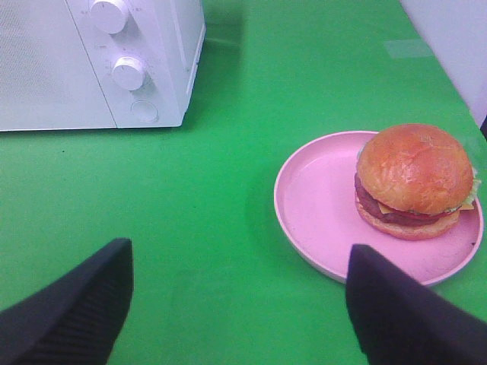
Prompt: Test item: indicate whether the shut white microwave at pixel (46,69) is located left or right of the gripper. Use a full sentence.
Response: With the gripper as reference, the shut white microwave at pixel (46,69) sits to the left.

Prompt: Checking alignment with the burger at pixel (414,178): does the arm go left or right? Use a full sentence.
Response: Horizontally, the burger at pixel (414,178) is offset from the gripper to the right.

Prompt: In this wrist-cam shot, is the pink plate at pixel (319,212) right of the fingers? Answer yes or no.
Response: yes

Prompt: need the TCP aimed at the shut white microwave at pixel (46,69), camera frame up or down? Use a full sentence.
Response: In the camera picture, the vertical way to aim at the shut white microwave at pixel (46,69) is up.

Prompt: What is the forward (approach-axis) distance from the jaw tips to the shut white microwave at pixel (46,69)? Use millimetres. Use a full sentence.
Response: The forward offset of the shut white microwave at pixel (46,69) from the gripper's fingertips along the gripper's pointing direction is 378mm.

